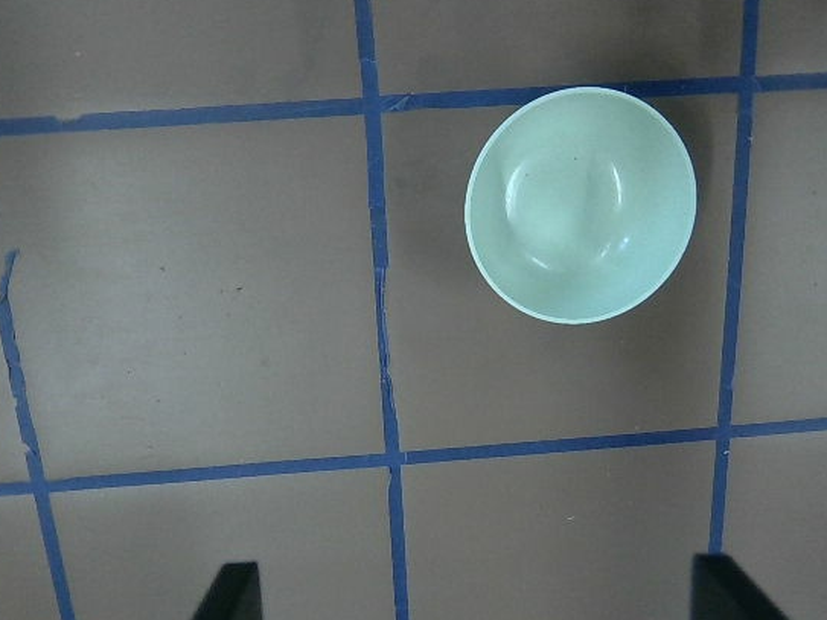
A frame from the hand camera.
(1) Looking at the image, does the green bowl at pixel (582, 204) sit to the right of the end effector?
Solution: yes
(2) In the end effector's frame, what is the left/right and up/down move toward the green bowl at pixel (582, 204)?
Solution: 3.6 inches right, 3.8 inches up
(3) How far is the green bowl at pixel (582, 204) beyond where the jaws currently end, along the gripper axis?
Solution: approximately 12.2 inches
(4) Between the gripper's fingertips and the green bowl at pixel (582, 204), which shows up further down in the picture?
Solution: the gripper's fingertips
